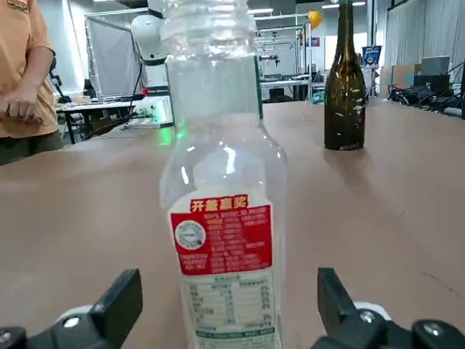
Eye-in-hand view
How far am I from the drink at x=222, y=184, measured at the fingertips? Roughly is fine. ~6 cm
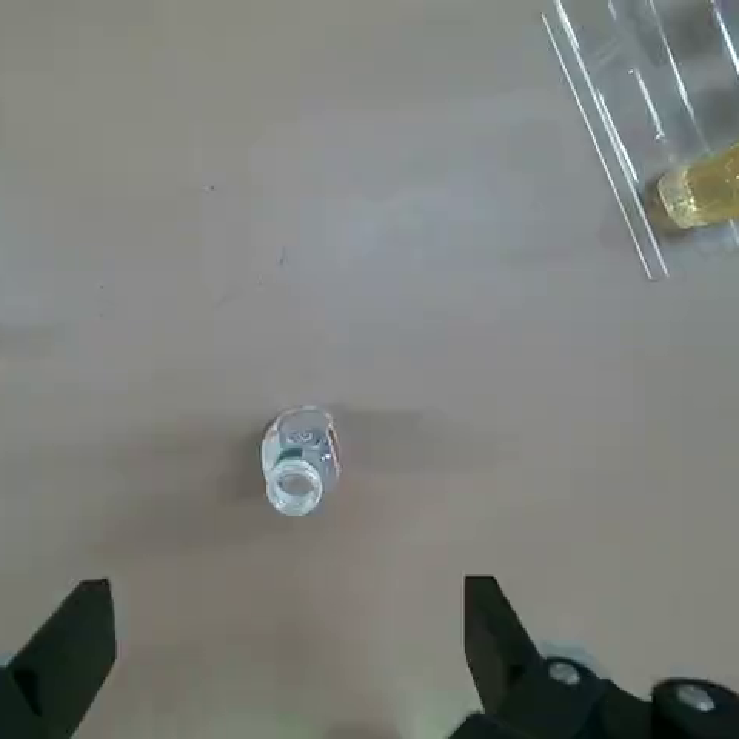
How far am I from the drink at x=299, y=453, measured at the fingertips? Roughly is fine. ~32 cm
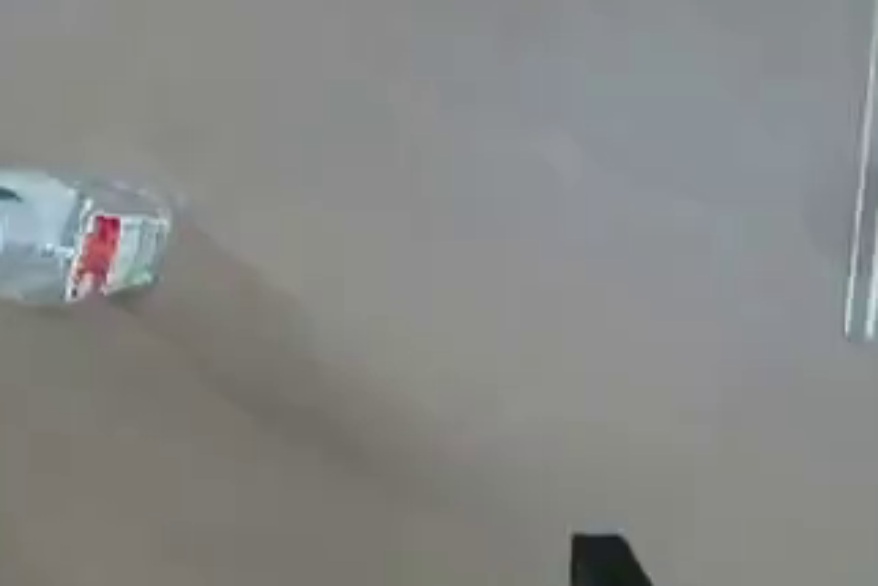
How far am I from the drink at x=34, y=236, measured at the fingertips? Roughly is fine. ~32 cm
